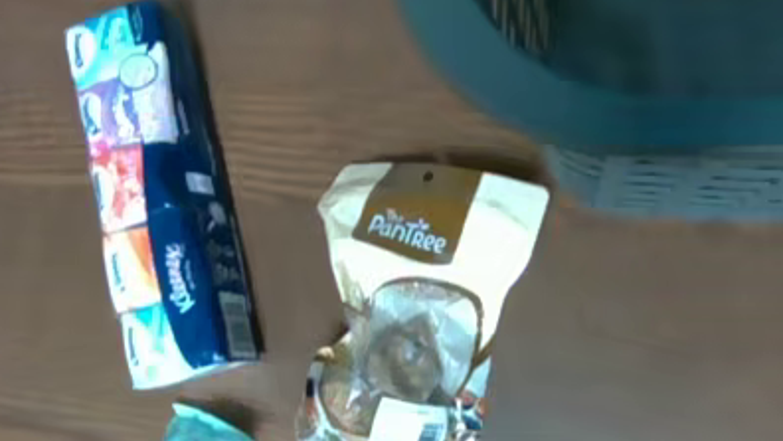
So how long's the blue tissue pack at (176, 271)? ~26.3 cm
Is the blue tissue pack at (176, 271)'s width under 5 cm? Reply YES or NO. NO
